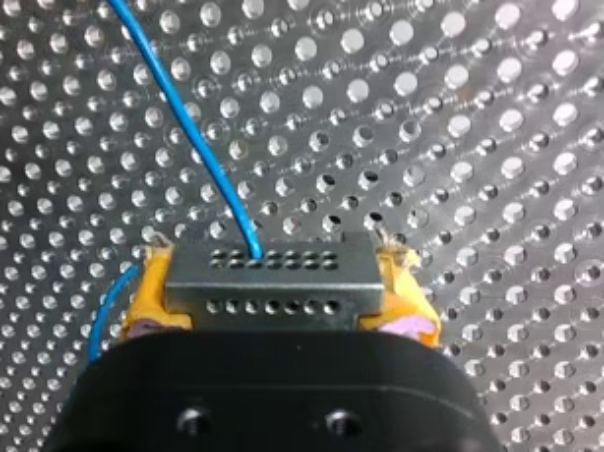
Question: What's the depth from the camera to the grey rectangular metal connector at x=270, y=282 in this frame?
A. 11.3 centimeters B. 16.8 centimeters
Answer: A

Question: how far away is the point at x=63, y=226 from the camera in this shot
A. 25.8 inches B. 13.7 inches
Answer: B

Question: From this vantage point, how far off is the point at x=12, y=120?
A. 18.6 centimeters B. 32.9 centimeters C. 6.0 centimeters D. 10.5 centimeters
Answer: B

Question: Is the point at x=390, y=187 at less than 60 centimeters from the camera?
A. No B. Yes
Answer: B

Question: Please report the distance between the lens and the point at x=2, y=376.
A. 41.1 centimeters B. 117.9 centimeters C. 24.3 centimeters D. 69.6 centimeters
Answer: A

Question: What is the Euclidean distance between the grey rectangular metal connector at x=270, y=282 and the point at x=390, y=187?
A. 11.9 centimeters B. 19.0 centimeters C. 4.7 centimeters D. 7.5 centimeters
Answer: B

